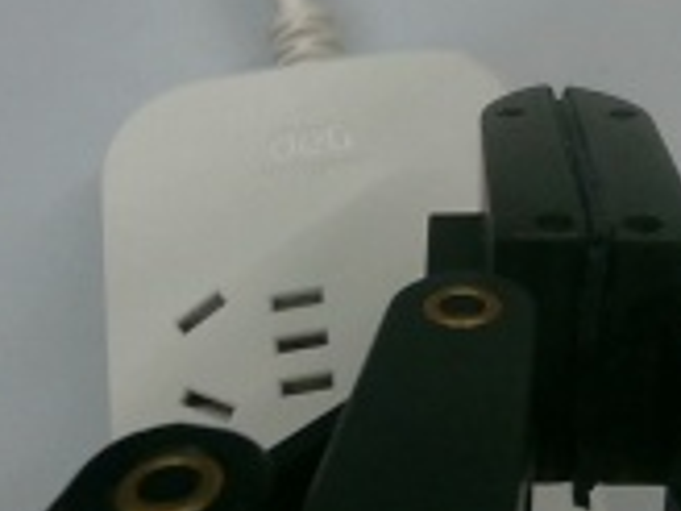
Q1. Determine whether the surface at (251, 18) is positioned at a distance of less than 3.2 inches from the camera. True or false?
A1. false

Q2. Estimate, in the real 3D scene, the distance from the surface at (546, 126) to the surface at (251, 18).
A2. 4.3 inches

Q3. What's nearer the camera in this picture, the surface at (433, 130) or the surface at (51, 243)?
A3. the surface at (433, 130)

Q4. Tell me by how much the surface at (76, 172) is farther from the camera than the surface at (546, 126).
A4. 3.4 inches

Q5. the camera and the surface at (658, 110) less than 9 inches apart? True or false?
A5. true

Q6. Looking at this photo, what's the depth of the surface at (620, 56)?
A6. 7.1 inches

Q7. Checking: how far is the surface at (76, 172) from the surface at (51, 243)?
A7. 0.6 inches

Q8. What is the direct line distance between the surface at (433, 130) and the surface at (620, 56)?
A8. 2.3 inches

